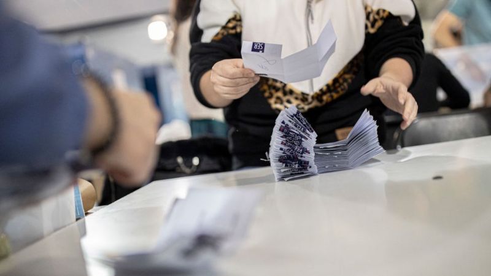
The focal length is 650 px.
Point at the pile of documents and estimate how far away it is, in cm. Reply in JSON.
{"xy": [314, 156], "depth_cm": 101.7}
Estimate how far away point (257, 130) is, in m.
1.173
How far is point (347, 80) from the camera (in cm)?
113.9
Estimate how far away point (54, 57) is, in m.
0.625
